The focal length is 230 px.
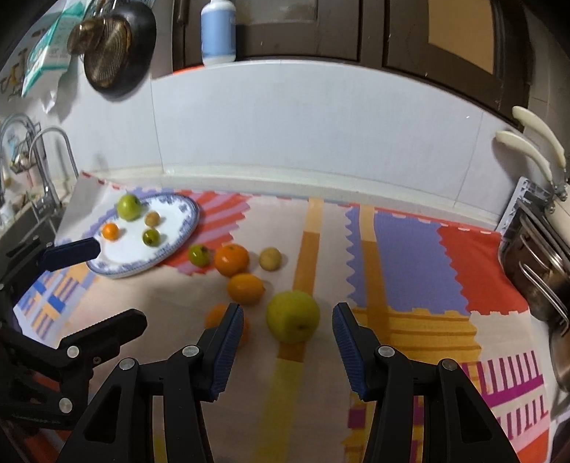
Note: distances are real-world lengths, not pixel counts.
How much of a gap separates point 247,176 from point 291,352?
297 mm

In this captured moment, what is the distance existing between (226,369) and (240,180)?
1.140 ft

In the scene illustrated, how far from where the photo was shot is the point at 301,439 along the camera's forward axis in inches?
4.77

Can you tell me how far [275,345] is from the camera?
194 millimetres

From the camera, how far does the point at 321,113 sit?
30.8 centimetres

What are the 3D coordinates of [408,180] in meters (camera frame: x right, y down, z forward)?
(0.209, -0.090, 0.338)

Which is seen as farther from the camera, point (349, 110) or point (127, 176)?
point (127, 176)

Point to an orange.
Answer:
(217, 318)

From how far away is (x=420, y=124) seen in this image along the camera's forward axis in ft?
0.906

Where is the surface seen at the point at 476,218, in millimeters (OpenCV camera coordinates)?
(370, -34, 322)

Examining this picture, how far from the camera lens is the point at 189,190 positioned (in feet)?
1.369

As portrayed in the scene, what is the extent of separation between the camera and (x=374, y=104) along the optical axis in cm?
28.0

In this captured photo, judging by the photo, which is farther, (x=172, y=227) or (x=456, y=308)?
(x=172, y=227)

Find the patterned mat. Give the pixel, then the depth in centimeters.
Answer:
(406, 259), 28.9 centimeters

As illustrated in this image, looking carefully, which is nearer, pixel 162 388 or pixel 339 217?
pixel 162 388

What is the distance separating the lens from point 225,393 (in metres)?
0.152

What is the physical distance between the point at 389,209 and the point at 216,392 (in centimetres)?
37.2

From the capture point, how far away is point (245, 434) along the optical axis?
4.86 inches

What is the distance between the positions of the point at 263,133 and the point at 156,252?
0.245 m
